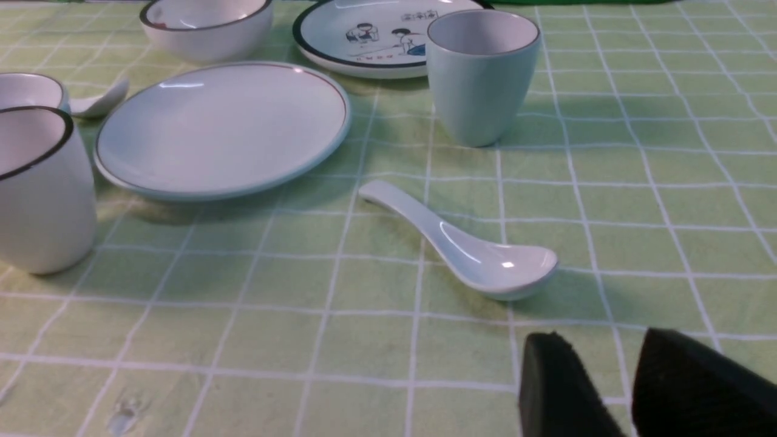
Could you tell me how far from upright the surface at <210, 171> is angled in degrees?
88°
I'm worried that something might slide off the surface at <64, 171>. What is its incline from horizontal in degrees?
83°
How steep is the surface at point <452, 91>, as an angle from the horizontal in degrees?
80°
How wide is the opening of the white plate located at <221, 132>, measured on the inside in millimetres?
166 millimeters
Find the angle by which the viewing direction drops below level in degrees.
41°
